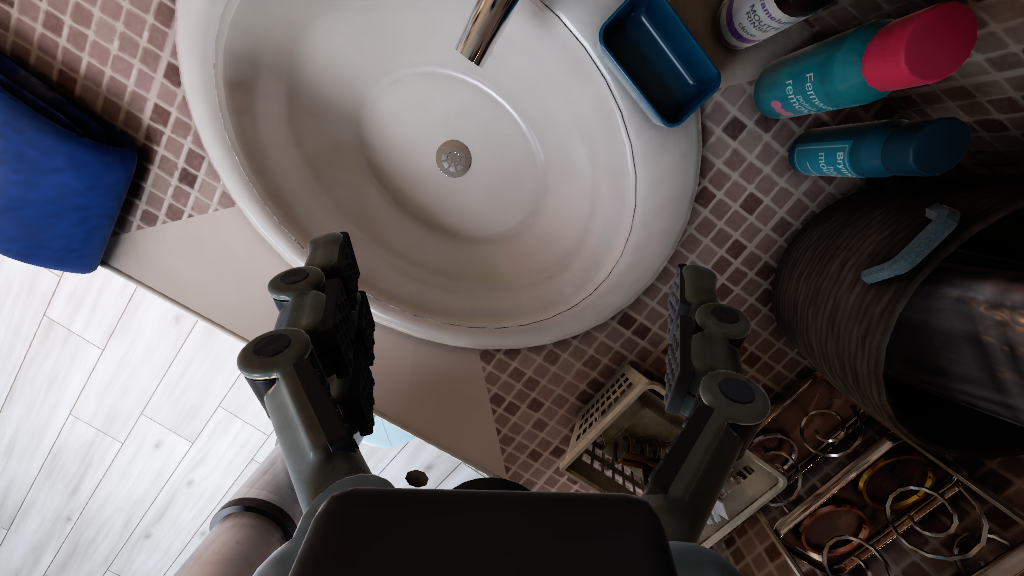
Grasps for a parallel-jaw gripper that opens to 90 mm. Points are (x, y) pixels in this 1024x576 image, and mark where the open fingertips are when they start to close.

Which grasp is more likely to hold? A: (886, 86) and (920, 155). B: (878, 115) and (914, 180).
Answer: B

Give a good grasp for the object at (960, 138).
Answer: [[888, 185], [905, 109]]

